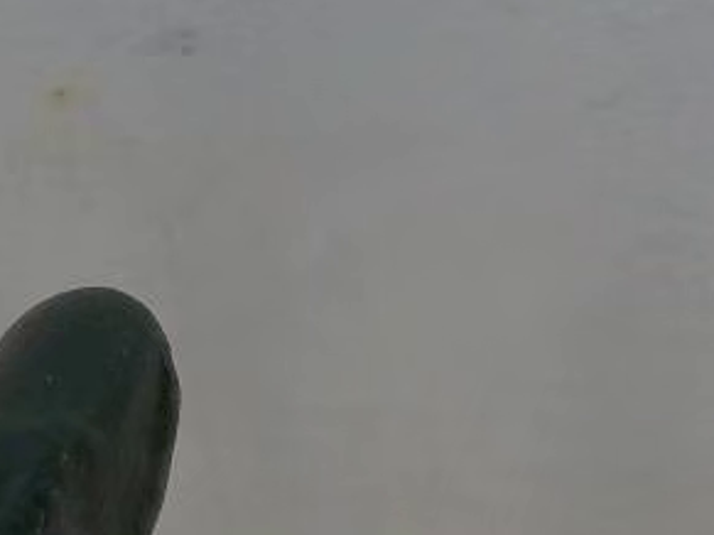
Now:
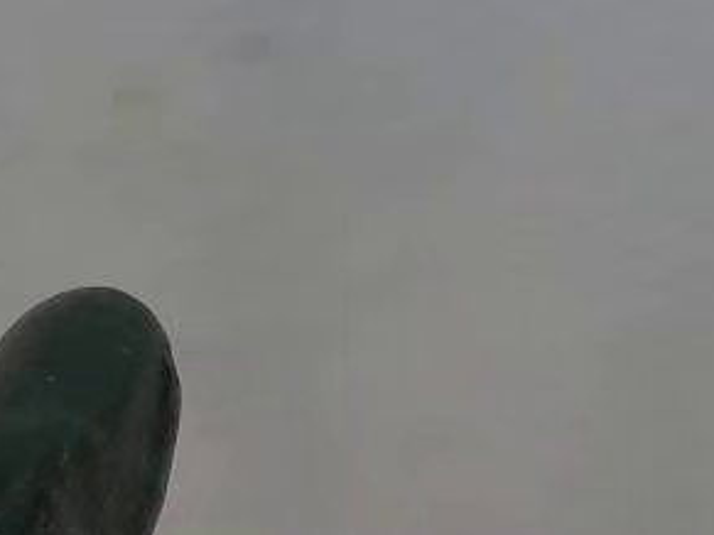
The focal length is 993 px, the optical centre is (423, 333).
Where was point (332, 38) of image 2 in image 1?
[254, 32]
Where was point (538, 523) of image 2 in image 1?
[497, 505]
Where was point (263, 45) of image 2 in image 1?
[186, 42]
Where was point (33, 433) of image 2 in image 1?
on the gripper
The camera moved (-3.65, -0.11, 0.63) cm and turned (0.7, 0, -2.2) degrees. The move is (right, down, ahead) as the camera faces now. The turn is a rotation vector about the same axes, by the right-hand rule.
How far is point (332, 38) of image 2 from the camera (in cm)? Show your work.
Match in image 1: (254, 32)
Lens distortion: small
Without the rotation = (254, 32) rotated by (-0.7, 0, 2.2) degrees = (266, 39)
Shift in x = 266 - 332 = -66 px
Pixels from centre = 266 - 423 = -157 px
Depth = (focal length · move right - pixels from centre · move ahead) / shift = (993 · (-3.65) - (-157) · 0.63) / (-66) = (-3624.45 - (-98.91)) / (-66) = -3525.54 / (-66) = 53.4 cm
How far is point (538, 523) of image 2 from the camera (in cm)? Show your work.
Match in image 1: (497, 505)
Lens distortion: small
Without the rotation = (497, 505) rotated by (-0.7, 0, 2.2) degrees = (490, 520)
Shift in x = 490 - 538 = -48 px
Pixels from centre = 490 - 423 = 67 px
Depth = (focal length · move right - pixels from centre · move ahead) / shift = (993 · (-3.65) - 67 · 0.63) / (-48) = (-3624.45 - 42.21) / (-48) = -3666.66 / (-48) = 76.4 cm
